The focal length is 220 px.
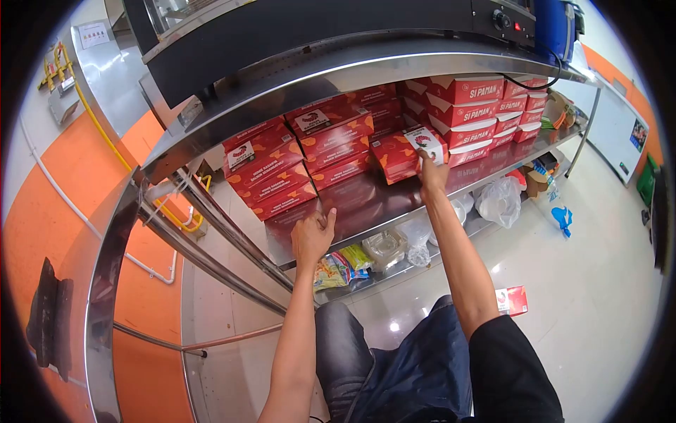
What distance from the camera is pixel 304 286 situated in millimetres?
402

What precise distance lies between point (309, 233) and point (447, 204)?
0.280 metres

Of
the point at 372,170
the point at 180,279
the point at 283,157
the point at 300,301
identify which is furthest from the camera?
the point at 180,279

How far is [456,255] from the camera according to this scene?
13.09 inches

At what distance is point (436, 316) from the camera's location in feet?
1.776

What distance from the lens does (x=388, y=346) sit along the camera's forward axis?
78.6 cm

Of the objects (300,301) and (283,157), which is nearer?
(300,301)

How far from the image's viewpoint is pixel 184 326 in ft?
2.774

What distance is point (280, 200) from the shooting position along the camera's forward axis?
0.532 meters

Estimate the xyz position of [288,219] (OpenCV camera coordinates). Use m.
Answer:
(-0.137, 0.001, 0.590)

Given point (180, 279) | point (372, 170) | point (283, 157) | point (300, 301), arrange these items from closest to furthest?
point (300, 301) → point (283, 157) → point (372, 170) → point (180, 279)

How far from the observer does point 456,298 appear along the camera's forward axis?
1.067 feet

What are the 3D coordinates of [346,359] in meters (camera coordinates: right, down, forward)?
(0.022, 0.366, 0.481)

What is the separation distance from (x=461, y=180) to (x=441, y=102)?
0.857ft

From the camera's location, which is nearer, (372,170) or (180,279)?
(372,170)

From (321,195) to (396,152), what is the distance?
23.5cm

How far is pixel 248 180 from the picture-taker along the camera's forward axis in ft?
1.419

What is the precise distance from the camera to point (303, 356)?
0.991 feet

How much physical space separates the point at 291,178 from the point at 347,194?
7.51 inches

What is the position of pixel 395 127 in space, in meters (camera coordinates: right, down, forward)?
(0.189, -0.301, 0.649)

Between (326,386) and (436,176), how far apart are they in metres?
0.572

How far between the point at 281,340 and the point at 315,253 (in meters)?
0.187
